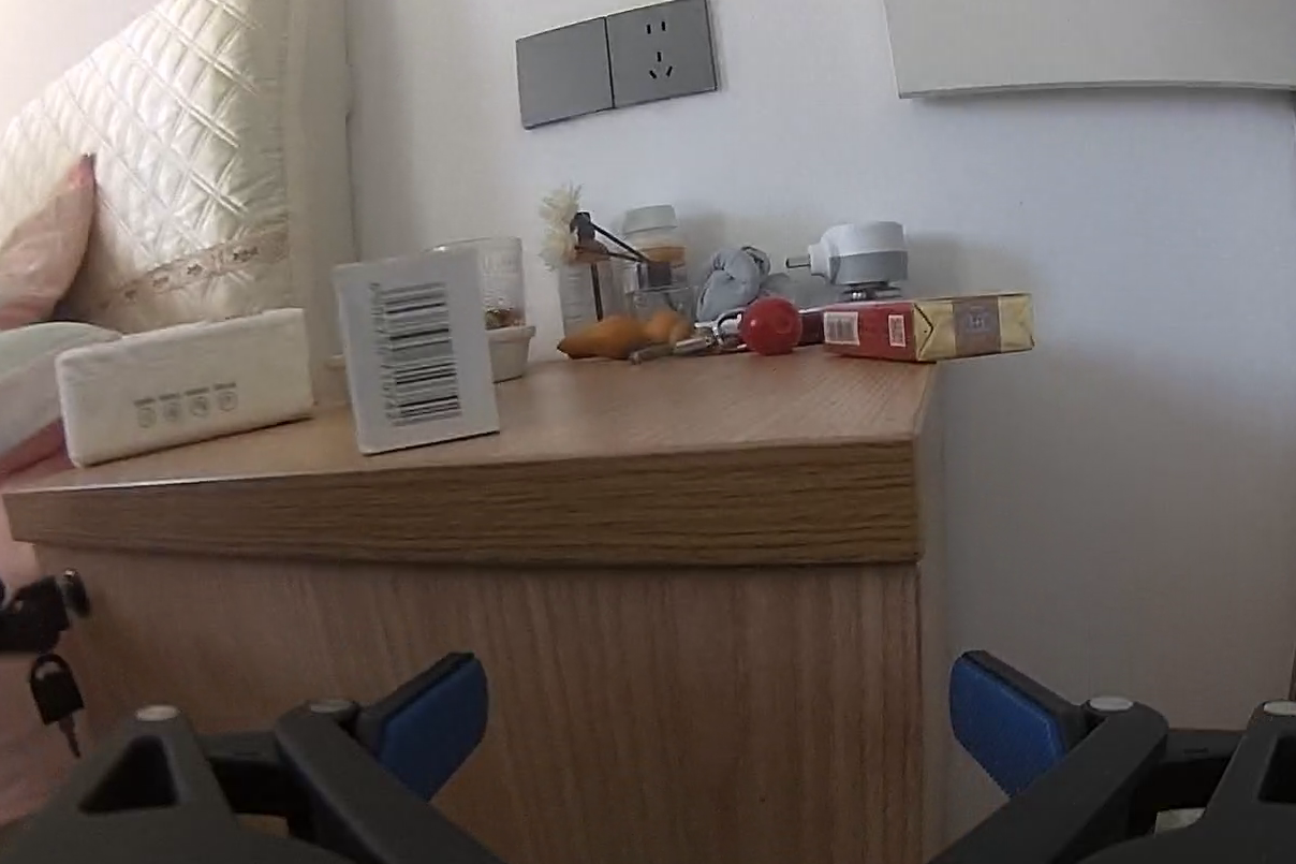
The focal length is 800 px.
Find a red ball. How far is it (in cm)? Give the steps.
Pixel: (774, 323)
Opposite edges: (738, 326), (804, 326)
Apparent span = 804 - 738 = 66 px
Actual span ≈ 3.2 cm
Depth = focal length * actual span / apparent span = 800 * 3.2 / 66 = 38.8 cm
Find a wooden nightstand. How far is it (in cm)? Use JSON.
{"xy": [600, 495], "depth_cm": 16.6}
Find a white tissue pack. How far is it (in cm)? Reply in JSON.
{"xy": [187, 387], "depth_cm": 32.4}
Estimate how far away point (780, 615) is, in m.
0.17
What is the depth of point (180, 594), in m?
0.23
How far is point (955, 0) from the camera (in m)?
0.50
